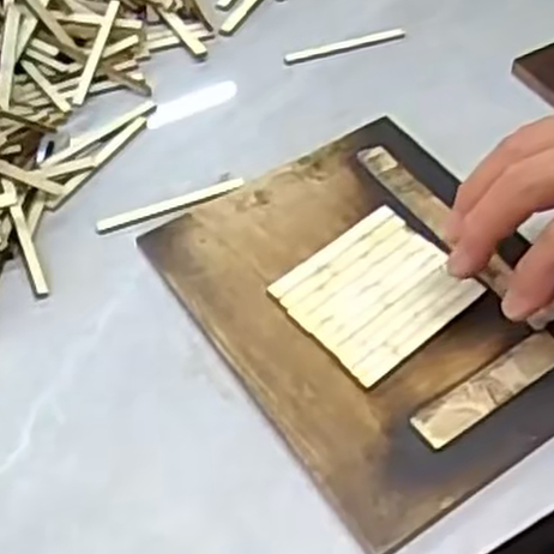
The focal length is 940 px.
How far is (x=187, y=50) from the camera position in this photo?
0.577m

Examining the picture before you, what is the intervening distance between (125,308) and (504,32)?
0.305 meters

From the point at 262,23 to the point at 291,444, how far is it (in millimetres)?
301

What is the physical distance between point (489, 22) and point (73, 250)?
0.307 metres

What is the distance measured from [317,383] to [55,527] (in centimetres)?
12.1

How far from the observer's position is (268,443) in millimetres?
411

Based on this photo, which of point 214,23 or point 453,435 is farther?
point 214,23

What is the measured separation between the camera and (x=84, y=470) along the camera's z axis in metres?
0.409

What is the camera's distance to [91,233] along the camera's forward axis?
1.594ft

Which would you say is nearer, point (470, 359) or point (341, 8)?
point (470, 359)

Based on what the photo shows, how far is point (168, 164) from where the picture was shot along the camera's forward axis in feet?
1.683

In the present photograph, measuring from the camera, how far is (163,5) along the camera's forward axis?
1.940 ft

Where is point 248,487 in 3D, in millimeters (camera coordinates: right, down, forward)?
(-11, 85, 400)

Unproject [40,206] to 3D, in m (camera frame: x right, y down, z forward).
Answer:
(-0.123, -0.037, 0.494)

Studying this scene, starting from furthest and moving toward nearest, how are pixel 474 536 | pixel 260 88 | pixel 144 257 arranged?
1. pixel 260 88
2. pixel 144 257
3. pixel 474 536

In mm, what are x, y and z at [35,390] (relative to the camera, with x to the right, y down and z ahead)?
(-107, 49, 434)

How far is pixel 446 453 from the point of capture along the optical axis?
40.0cm

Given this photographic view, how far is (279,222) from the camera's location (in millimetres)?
481

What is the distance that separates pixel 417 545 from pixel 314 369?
0.087 metres

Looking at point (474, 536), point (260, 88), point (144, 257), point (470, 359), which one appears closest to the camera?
point (474, 536)

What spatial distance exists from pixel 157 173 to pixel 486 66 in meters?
0.214

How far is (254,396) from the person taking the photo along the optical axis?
1.387ft

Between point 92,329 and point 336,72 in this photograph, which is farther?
point 336,72
